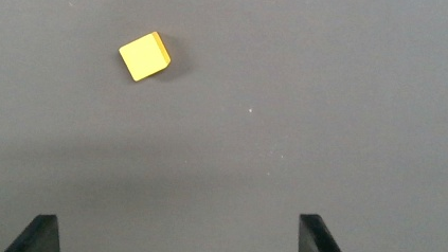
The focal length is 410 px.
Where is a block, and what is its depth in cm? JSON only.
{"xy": [144, 56], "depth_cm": 55.2}
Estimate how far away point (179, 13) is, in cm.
58.7
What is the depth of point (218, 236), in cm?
64.6
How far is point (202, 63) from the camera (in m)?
0.598
